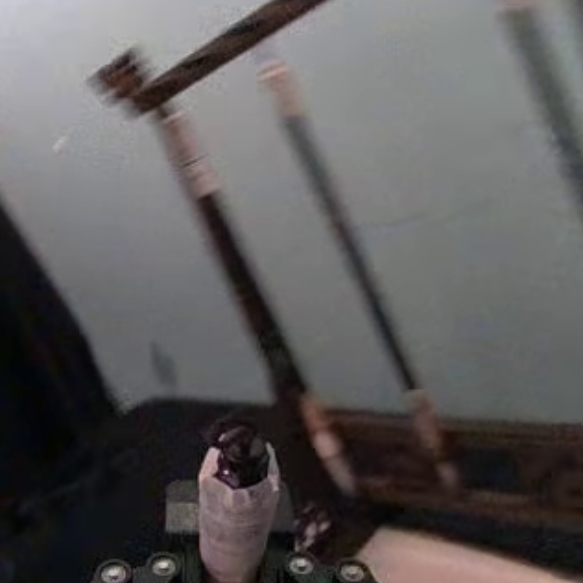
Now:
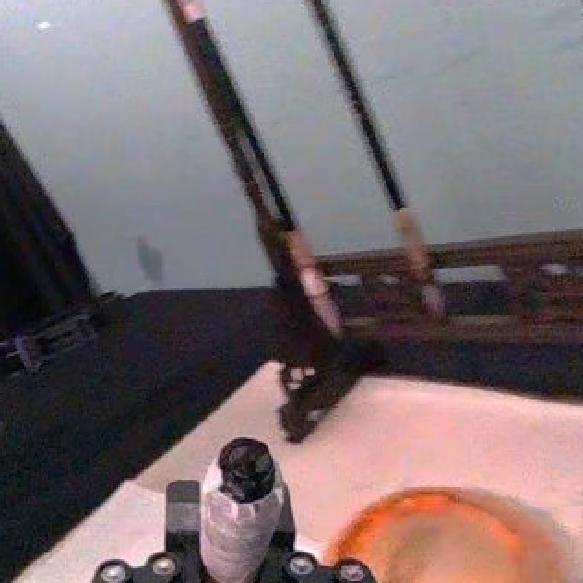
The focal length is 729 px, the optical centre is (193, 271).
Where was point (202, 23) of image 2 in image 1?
[212, 198]
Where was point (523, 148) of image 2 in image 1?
[534, 298]
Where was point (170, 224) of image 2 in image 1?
[183, 335]
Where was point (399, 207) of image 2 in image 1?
[411, 387]
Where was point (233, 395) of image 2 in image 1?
hidden
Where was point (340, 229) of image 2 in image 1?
[353, 357]
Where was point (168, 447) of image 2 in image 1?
out of view
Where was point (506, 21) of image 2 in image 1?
[512, 180]
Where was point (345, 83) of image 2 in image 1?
[355, 269]
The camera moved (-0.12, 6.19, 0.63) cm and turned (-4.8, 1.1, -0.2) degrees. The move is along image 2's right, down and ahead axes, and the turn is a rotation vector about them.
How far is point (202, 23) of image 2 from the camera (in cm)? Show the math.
In image 1: (212, 198)
Lens distortion: small
Corrected for the turn = (212, 198) rotated by (4.8, -1.1, 0.2) degrees = (199, 136)
Shift in y = 136 - 23 = 113 px
Pixels from centre = 136 - 271 = -135 px
Depth = (focal length * move down - pixels from centre * move ahead) / shift = (729 * 6.19 - (-135) * 0.63) / 113 = (4512.51 - (-85.05)) / 113 = 4597.56 / 113 = 40.7 cm
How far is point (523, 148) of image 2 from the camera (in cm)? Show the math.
In image 1: (534, 298)
Lens distortion: small
Corrected for the turn = (534, 298) rotated by (4.8, -1.1, 0.2) degrees = (517, 238)
Shift in y = 238 - 148 = 90 px
Pixels from centre = 238 - 271 = -33 px
Depth = (focal length * move down - pixels from centre * move ahead) / shift = (729 * 6.19 - (-33) * 0.63) / 90 = (4512.51 - (-20.79)) / 90 = 4533.3 / 90 = 50.4 cm
